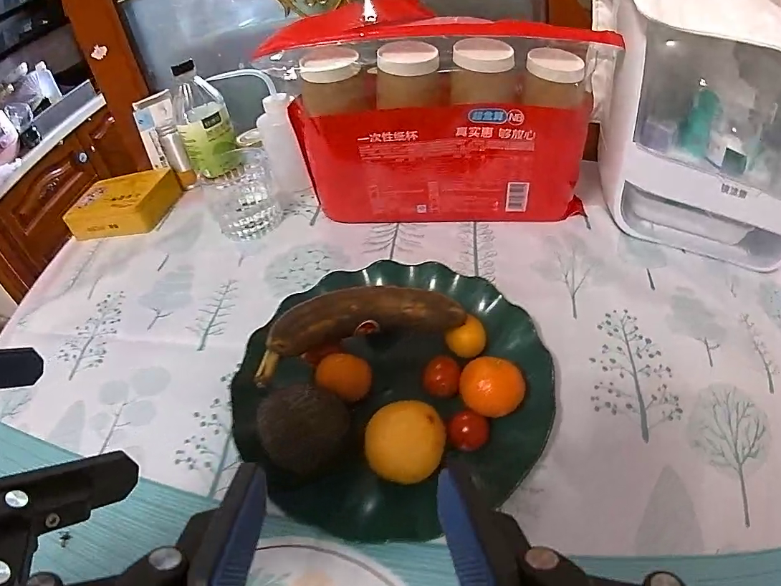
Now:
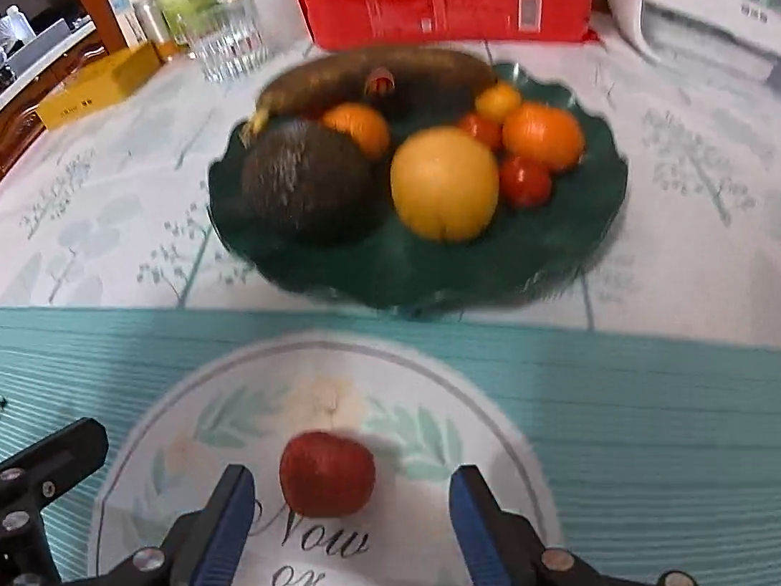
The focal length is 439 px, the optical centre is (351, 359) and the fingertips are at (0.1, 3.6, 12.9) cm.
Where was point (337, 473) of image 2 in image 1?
out of view
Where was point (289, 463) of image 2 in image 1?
out of view
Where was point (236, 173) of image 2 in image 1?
[251, 399]
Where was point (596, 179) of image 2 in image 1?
[530, 419]
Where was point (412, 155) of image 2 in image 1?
[380, 423]
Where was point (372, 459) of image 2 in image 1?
out of view
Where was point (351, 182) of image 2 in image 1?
[334, 430]
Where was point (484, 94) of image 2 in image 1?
[453, 332]
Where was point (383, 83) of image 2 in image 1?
[370, 327]
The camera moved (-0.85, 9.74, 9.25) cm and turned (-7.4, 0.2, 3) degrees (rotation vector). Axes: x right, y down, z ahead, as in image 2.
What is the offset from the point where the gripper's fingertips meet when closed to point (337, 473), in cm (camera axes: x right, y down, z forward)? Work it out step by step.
Same point in image 1: out of view, so can't triangulate
Depth by eye ≈ 14.0 cm
Right of the camera = (x - centre x) × depth / focal length = (337 - 351) × 14.0 / 439 = -0.4 cm
Down from the camera = (y - centre y) × depth / focal length = (473 - 359) × 14.0 / 439 = 3.6 cm
Offset = (right, down, depth) - fingertips = (-0.4, 3.6, 14.0) - (0.1, 3.6, 12.9) = (-0.5, 0.0, 1.1) cm
Is that point where the fingertips would close? maybe
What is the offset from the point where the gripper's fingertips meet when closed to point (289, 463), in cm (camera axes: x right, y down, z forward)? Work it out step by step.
Same point in image 1: out of view, so can't triangulate
Depth by eye ≈ 14.7 cm
Right of the camera ≈ -2.2 cm
Down from the camera ≈ 3.6 cm
Offset = (right, down, depth) - fingertips = (-2.2, 3.6, 14.7) - (0.1, 3.6, 12.9) = (-2.3, 0.0, 1.8) cm
Is that point where the fingertips would close? no
